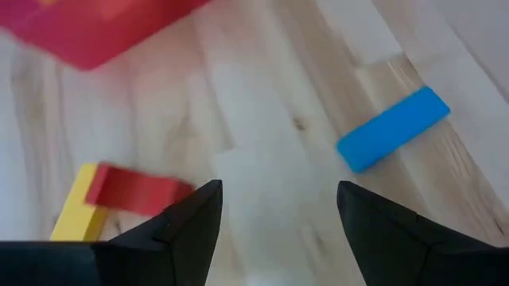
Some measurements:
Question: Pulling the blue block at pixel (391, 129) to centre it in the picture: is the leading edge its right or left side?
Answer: Left.

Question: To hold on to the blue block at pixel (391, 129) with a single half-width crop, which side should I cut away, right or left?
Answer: Left.

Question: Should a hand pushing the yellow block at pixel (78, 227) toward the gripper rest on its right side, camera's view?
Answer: No.

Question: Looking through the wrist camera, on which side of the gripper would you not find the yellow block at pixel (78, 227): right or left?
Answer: Right.

